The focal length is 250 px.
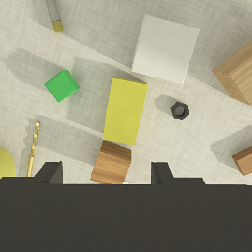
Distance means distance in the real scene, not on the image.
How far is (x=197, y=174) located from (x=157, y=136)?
7.7 cm

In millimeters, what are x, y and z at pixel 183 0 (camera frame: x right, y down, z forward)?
(64, -138, 279)

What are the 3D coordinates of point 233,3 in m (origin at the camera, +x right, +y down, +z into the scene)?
(0.119, -0.136, 0.278)

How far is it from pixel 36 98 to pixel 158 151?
166 mm

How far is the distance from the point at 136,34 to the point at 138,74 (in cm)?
4.5

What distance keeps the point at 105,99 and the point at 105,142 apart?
0.054 m

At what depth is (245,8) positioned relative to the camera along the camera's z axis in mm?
280

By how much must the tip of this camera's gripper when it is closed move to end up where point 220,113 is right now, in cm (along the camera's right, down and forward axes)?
(12.8, -4.2, 17.8)

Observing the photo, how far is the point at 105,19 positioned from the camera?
0.285 meters

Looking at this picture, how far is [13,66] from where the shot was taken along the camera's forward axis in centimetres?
30.1

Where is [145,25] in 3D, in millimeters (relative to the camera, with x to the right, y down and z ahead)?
(18, -94, 236)

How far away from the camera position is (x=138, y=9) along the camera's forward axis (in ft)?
0.925

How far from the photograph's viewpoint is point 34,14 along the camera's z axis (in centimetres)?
28.5

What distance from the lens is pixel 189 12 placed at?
11.10 inches

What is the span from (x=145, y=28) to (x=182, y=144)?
0.155 meters

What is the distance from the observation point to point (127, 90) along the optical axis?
284mm

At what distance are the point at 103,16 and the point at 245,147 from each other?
0.237m

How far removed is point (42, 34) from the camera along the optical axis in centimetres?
29.1

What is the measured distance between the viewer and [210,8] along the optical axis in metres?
0.280
